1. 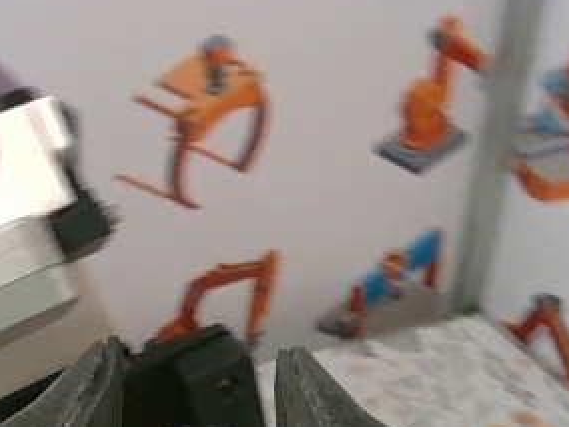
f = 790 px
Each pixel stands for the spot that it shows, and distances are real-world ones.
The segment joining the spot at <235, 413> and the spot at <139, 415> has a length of 3 centimeters.
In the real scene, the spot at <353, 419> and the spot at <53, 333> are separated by 10 centimeters, point to point.
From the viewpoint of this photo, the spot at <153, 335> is 90 centimeters away.
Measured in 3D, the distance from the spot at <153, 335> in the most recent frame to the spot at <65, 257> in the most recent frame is 74 centimeters.
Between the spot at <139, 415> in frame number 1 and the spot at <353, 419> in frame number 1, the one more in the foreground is the spot at <353, 419> in frame number 1.
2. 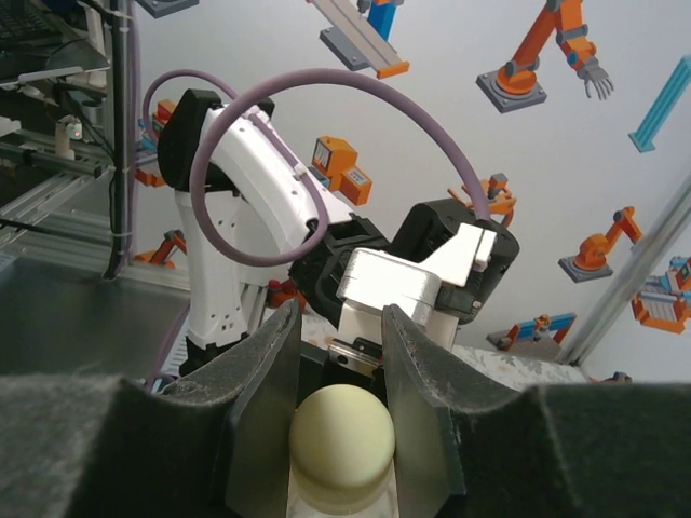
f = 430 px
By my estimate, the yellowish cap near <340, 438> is 11 centimeters from the camera.
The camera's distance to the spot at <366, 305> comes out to 18 centimeters.
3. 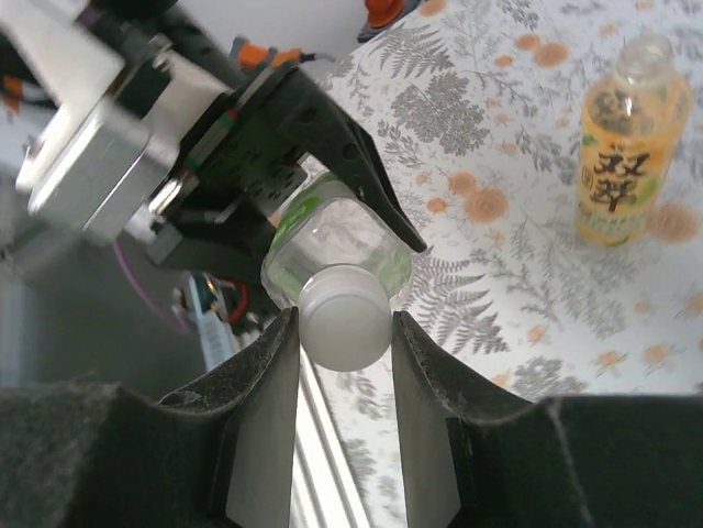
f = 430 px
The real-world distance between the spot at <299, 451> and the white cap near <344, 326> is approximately 36 centimeters.
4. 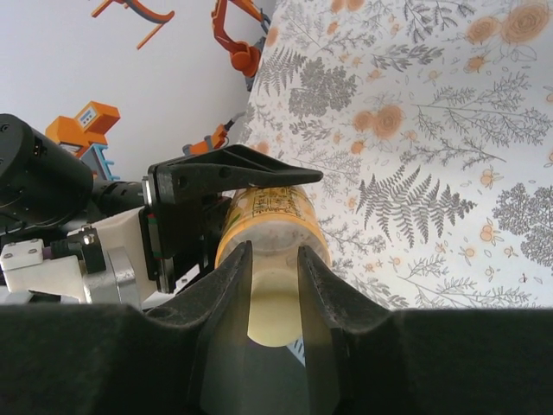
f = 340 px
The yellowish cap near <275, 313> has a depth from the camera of 14 centimeters.
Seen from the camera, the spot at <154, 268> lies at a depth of 22 centimeters.
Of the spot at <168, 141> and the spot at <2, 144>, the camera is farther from the spot at <168, 141>.
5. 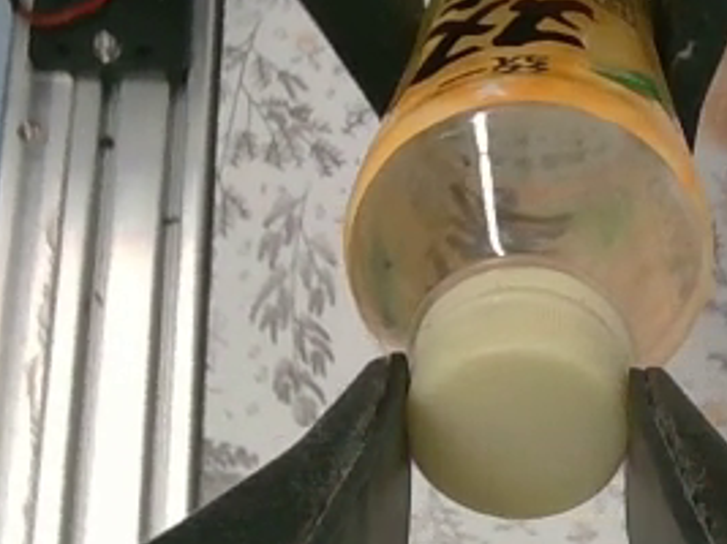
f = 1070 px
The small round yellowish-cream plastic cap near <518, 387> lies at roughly 14 centimeters from the camera.
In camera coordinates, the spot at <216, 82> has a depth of 52 centimeters.
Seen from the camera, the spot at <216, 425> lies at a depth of 46 centimeters.
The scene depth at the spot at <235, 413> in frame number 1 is 22 centimeters.
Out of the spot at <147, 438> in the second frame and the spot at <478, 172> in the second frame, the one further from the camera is the spot at <478, 172> in the second frame.
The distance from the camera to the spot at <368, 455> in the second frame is 11 centimeters.
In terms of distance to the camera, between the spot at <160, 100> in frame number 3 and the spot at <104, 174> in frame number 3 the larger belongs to the spot at <160, 100> in frame number 3.
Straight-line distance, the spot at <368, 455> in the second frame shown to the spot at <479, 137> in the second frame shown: 73 centimeters.
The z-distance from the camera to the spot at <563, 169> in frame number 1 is 92 centimeters.
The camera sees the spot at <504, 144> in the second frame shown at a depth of 75 centimeters.
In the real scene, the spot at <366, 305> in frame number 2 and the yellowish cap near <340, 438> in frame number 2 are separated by 8 centimeters, point to point.
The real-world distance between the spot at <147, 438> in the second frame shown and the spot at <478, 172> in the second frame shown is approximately 80 centimeters.
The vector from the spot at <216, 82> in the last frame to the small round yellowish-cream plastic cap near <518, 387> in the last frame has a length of 41 centimeters.
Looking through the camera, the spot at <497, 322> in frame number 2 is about 97 centimeters away.
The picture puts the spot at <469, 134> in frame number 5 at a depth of 16 centimeters.
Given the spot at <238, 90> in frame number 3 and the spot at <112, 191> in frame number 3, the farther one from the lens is the spot at <238, 90> in frame number 3.
